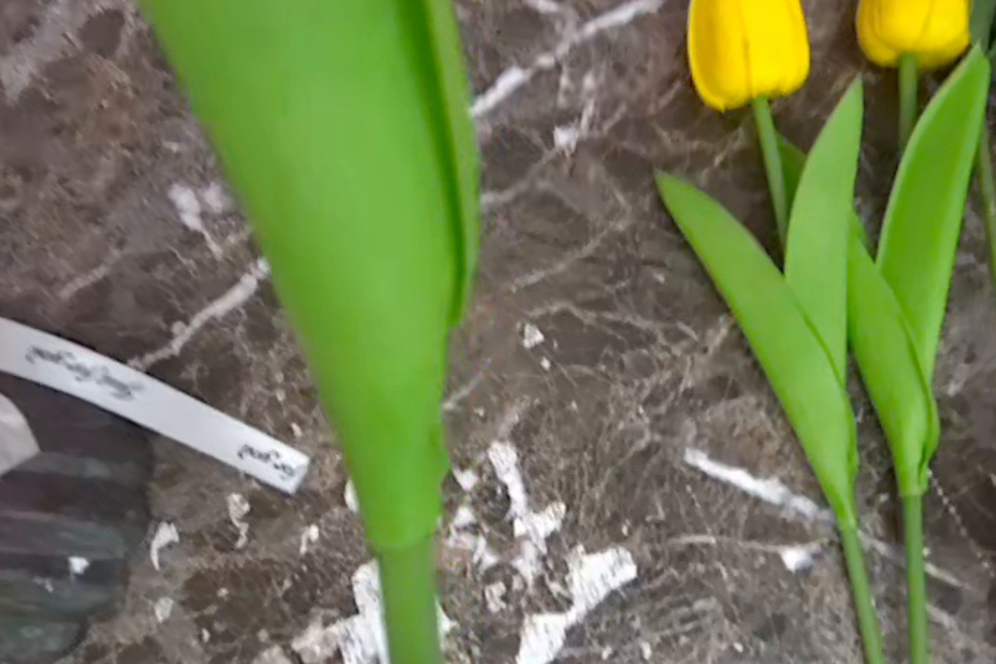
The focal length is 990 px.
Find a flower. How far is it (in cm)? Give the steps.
Pixel: (748, 43)
Edge pixels: (687, 38), (801, 11)
Span in pixels = sqrt((801 - 687)^2 + (38 - 11)^2) = 117 px
Actual span ≈ 3.3 cm
Depth = focal length * actual span / span in pixels = 990 * 3.3 / 117 = 27.9 cm
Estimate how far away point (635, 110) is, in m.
0.324
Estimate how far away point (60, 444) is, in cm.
24.1
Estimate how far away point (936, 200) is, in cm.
29.2
